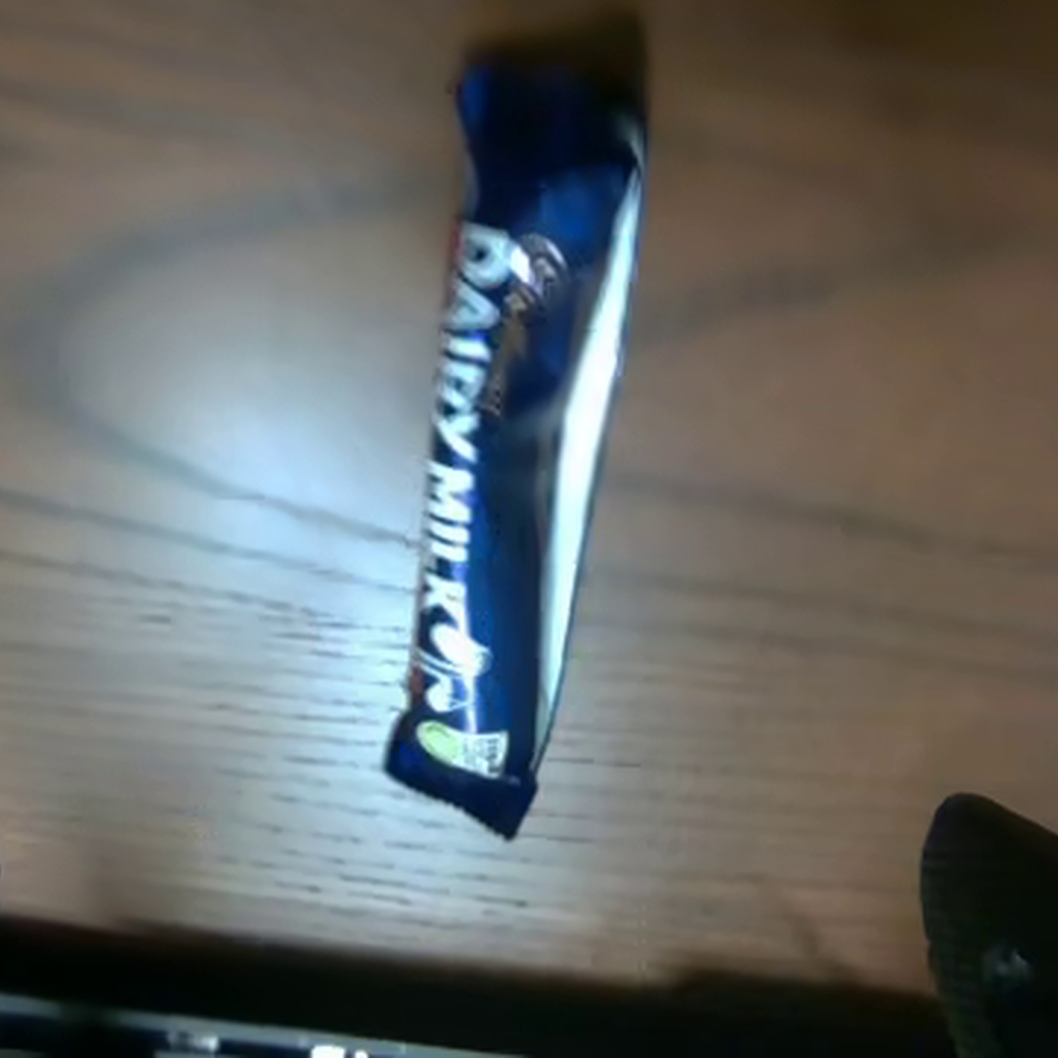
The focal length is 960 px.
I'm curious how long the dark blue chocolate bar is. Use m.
0.147 m.

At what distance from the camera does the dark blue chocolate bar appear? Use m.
0.158 m.

